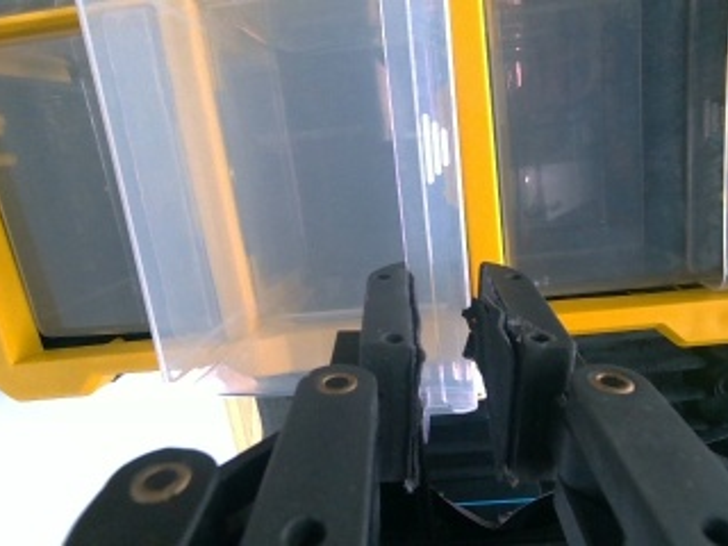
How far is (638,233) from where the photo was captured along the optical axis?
166 millimetres

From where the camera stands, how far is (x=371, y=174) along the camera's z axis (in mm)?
172

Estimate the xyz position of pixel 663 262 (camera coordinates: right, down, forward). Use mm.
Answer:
(106, -4, 166)

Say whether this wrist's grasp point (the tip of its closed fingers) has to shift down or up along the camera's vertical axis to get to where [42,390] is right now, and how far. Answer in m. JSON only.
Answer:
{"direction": "down", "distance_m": 0.039}

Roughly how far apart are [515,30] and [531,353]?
0.13 meters

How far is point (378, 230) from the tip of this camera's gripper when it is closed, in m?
0.07

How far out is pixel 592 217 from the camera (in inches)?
6.60

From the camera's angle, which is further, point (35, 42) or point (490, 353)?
point (35, 42)

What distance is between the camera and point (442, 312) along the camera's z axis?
0.11m

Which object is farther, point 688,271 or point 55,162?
point 55,162

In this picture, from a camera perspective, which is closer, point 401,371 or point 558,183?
point 401,371

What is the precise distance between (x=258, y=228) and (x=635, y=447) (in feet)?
0.49

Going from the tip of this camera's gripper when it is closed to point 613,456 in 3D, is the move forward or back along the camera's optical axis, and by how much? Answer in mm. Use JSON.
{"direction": "back", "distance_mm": 55}

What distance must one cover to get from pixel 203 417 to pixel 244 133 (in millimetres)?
267

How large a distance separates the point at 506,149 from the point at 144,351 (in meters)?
0.15

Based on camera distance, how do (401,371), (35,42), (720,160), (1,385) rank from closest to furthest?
(401,371) < (720,160) < (35,42) < (1,385)

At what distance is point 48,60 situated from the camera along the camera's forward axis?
7.14 inches

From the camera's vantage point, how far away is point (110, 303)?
20.0cm

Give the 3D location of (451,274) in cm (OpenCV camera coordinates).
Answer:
(1.9, 0.0, 10.5)

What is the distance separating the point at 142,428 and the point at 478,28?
0.947ft

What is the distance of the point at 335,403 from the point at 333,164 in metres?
0.12

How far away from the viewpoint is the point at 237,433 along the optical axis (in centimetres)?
42.1

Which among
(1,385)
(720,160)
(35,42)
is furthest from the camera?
(1,385)

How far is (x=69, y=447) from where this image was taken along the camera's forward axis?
0.26 m

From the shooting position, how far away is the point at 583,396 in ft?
0.22

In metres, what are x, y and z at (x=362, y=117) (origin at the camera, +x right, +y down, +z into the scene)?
(0.000, -0.053, 0.168)

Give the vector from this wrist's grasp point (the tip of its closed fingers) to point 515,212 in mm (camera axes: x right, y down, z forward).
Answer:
(36, -28, 60)
